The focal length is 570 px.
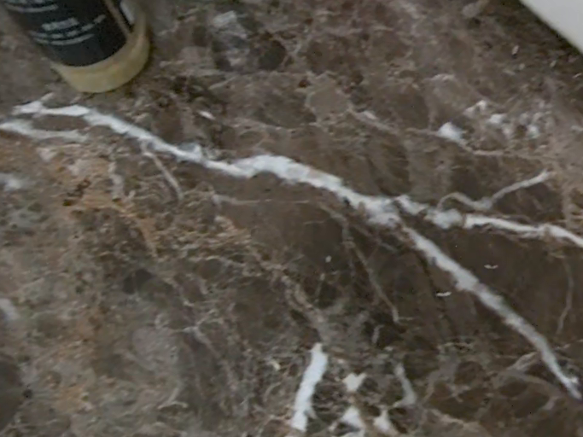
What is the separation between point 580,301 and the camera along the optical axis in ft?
0.62

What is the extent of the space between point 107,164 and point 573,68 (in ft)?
0.61

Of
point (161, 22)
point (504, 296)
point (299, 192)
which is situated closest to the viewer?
point (504, 296)

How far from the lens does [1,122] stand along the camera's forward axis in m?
0.24

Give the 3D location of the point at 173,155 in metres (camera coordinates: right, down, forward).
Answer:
(-0.041, -0.023, 0.230)

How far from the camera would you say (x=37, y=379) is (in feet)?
0.71

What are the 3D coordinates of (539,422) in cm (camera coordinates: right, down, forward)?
(8.4, 6.5, 18.3)

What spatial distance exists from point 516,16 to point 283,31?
0.10 m

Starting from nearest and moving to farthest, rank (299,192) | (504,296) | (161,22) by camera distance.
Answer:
(504,296)
(299,192)
(161,22)

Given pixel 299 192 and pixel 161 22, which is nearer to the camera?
pixel 299 192

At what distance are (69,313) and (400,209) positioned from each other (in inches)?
4.68

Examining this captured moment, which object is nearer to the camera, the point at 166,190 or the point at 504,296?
the point at 504,296

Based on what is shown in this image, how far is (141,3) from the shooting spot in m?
0.25

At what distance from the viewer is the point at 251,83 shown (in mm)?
233

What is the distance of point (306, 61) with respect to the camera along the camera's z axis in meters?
0.23

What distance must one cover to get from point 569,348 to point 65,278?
0.18 m

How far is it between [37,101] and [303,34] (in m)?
0.10

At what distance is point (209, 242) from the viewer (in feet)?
0.72

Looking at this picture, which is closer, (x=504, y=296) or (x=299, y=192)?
(x=504, y=296)

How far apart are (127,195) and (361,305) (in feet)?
0.31

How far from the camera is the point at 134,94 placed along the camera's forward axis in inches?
9.40

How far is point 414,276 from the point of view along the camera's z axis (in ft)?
0.67

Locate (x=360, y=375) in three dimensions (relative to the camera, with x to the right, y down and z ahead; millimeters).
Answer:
(25, 50, 198)
